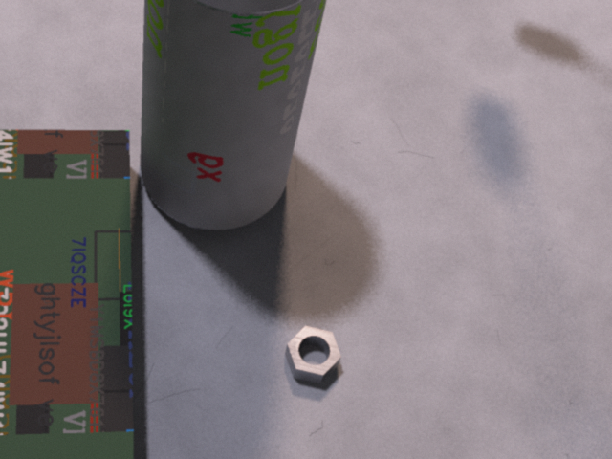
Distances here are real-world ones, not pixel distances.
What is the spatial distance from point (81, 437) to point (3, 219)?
0.080 m

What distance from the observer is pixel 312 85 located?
1.663 ft

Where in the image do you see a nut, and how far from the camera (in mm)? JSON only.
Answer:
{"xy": [316, 340], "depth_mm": 453}

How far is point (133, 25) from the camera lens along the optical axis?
51.0 cm

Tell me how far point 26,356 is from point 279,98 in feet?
0.369

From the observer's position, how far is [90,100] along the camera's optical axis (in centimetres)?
49.2

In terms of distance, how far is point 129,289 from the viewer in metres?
0.431

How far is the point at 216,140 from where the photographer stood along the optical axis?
1.361ft

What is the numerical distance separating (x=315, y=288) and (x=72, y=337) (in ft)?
0.297

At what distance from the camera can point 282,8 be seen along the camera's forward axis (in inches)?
14.18

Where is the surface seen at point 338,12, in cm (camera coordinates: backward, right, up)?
(-52.4, 1.3, 8.5)

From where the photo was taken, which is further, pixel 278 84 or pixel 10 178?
pixel 10 178

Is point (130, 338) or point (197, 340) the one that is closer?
point (130, 338)

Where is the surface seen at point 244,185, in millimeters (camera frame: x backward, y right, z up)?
(-443, -20, 15)

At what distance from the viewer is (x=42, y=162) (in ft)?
1.473

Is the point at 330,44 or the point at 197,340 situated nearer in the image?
the point at 197,340

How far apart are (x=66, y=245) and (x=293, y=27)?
11.6cm

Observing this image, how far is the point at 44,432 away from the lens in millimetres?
406
